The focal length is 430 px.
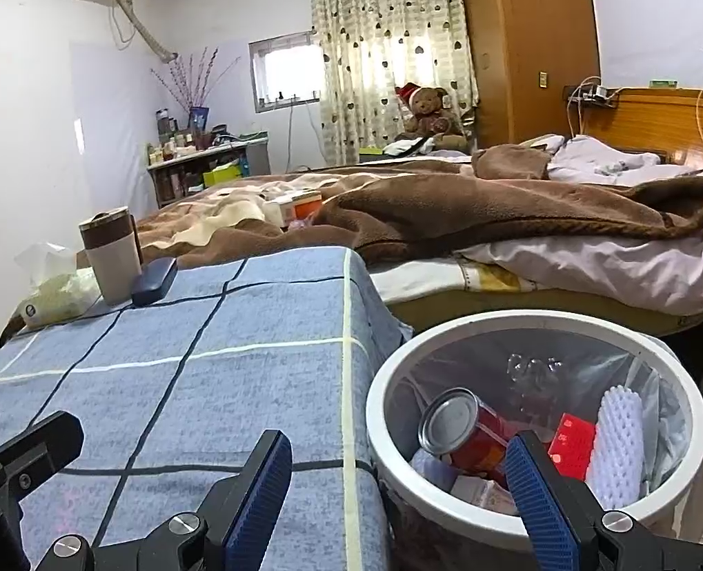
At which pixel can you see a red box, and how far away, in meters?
(570, 445), 0.254 meters

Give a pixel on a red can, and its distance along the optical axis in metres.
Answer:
(463, 428), 0.251 metres

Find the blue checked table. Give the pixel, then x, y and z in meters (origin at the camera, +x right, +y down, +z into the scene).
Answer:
(184, 387), at (-0.144, 0.083, 0.337)

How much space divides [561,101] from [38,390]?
2.274 m

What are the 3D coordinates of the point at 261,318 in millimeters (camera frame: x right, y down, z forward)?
(-94, 33, 436)

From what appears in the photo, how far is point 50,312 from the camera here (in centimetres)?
54.5

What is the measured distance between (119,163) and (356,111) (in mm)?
1498

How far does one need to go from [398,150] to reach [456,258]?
1799 mm

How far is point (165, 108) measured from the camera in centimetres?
258.2

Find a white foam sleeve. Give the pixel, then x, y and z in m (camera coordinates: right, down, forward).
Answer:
(619,438), at (0.174, 0.097, 0.225)

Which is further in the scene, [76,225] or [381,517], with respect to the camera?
[76,225]

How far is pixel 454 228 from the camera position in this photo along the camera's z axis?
2.610 ft

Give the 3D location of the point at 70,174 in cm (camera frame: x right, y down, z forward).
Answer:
(-136.4, -57.0, 168.2)

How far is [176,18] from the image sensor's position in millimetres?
2418

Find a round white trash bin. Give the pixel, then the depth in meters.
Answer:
[384,428], 0.248 meters

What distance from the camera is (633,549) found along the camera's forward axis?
0.180 ft

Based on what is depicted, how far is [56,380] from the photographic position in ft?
1.246

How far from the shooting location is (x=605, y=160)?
130.2 centimetres

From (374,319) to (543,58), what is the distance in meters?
1.928

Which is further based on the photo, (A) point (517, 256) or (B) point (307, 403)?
(A) point (517, 256)

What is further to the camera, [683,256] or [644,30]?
[644,30]

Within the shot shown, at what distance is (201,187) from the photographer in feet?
8.190
